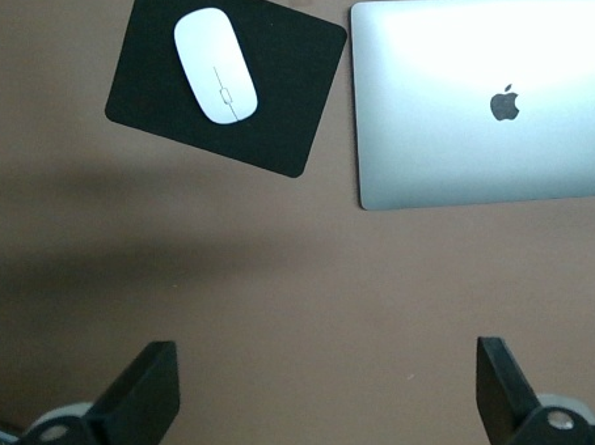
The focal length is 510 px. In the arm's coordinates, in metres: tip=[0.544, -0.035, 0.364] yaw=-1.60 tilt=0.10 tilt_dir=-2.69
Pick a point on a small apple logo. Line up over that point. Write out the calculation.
Small apple logo: pixel (505, 110)
Where the gripper would land: (335, 156)
Offset right in the image: about 0.175 m
Offset up in the image: about 0.045 m
Image right, in the arm's axes = (cos(yaw), sin(yaw)) = (cos(-1.60), sin(-1.60)) = (-0.029, -1.000)
Image up, in the arm's axes = (-sin(yaw), cos(yaw)) = (1.000, -0.029)
Move = offset right * image right + offset up * image up = 0.175 * (-0.029, -1.000) + 0.045 * (1.000, -0.029) = (0.040, -0.176) m
New position = tip + move = (0.544, -0.035) + (0.040, -0.176) = (0.584, -0.211) m
Length of the move = sqrt(0.040^2 + (-0.176)^2) = 0.180 m
Lined up already (within 0.02 m)? 0.180 >= 0.02, so no
